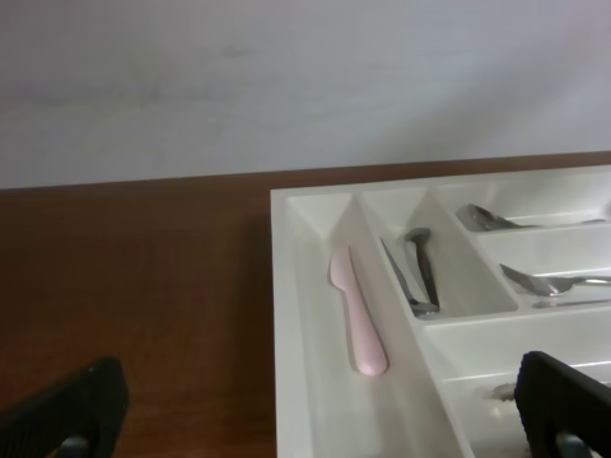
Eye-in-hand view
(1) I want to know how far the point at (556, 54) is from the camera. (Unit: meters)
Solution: around 0.562 meters
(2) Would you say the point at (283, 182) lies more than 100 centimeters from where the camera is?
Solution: no
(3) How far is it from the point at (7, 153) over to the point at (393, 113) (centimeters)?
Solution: around 54.8 centimeters
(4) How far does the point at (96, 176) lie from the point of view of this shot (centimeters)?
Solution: around 61.5 centimeters
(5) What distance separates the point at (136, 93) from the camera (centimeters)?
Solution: around 56.2 centimeters
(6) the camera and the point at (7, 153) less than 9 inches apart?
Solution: no
